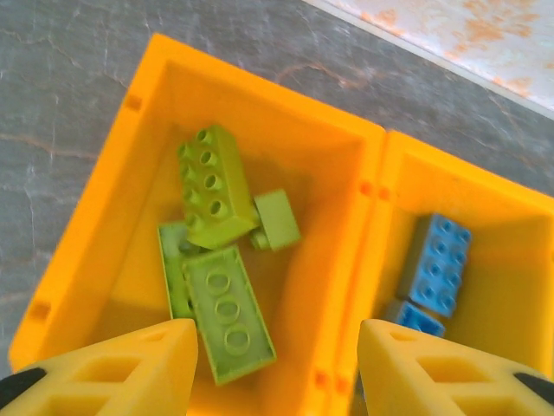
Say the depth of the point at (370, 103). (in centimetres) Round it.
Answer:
27 centimetres
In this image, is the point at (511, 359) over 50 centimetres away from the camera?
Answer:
nope
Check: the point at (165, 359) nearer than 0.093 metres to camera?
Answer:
yep
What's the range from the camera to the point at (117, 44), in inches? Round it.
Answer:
9 inches
